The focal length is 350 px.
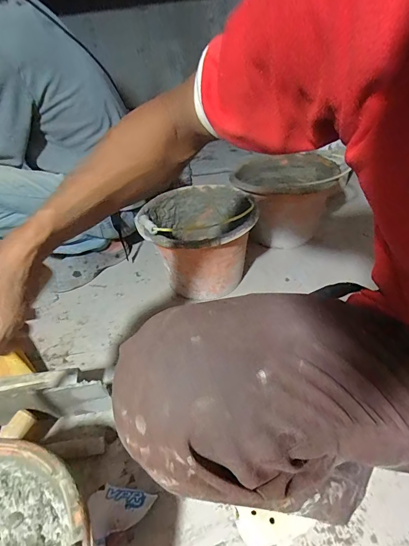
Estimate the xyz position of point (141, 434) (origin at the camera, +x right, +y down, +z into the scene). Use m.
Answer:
(-0.037, 0.095, 0.207)

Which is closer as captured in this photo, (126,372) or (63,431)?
(126,372)

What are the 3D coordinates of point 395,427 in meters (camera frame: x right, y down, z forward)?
(0.161, 0.130, 0.297)

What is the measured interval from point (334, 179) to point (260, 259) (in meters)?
0.271

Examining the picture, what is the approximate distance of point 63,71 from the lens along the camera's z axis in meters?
0.785

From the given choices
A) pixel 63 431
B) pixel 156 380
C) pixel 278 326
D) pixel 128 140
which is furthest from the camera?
pixel 63 431

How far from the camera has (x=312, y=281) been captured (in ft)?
2.820

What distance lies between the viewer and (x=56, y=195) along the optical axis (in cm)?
34.9

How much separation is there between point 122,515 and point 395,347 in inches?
17.05

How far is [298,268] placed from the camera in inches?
35.43

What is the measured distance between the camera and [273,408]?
209mm

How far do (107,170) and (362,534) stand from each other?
54.4 centimetres

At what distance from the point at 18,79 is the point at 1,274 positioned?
533 mm

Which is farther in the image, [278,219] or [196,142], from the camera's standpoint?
[278,219]

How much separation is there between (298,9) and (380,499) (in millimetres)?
570

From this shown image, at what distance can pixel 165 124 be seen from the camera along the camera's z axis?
14.82 inches

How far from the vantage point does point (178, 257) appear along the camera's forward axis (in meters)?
0.761

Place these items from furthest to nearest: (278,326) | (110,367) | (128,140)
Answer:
(110,367)
(128,140)
(278,326)

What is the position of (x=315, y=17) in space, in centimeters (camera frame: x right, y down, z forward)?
(6.5, -15.0, 20.7)

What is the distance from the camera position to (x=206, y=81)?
1.029 ft

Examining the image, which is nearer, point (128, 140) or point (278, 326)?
point (278, 326)

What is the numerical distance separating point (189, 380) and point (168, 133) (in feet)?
0.918

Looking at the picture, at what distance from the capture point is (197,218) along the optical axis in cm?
95.4
